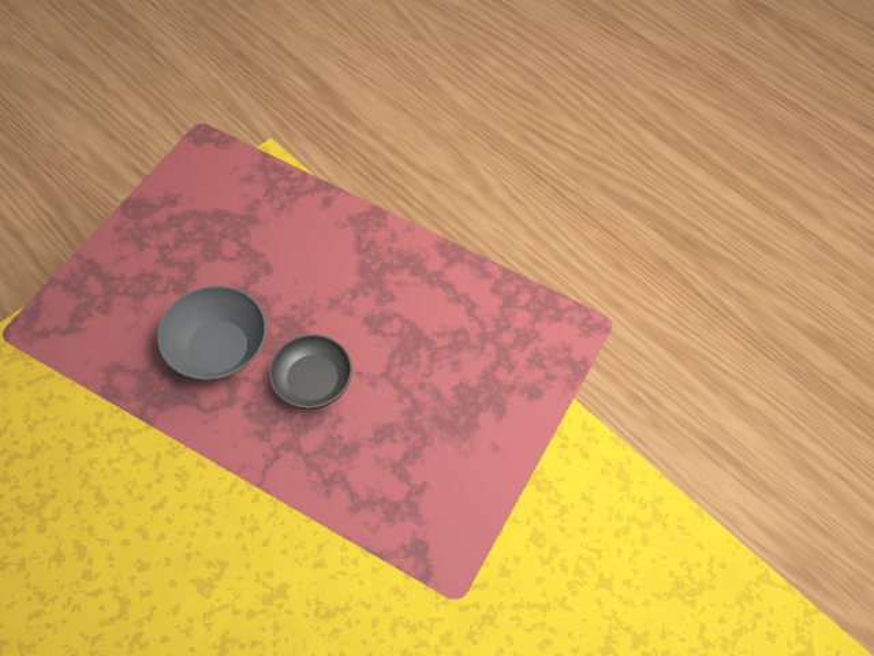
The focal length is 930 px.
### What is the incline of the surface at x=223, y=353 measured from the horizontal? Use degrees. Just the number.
0

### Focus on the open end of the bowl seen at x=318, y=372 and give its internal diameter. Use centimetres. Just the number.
8.3

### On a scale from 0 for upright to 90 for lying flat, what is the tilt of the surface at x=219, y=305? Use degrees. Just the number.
38

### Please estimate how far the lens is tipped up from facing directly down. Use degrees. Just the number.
30

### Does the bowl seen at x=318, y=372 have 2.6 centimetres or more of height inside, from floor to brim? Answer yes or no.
No.

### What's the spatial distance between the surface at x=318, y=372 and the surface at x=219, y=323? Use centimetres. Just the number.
13.0

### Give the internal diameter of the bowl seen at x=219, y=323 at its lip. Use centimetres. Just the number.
11.0

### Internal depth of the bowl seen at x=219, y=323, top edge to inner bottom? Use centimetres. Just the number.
3.3

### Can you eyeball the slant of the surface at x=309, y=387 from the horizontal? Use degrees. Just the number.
0

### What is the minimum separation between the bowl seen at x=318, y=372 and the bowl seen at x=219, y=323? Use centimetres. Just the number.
1.6

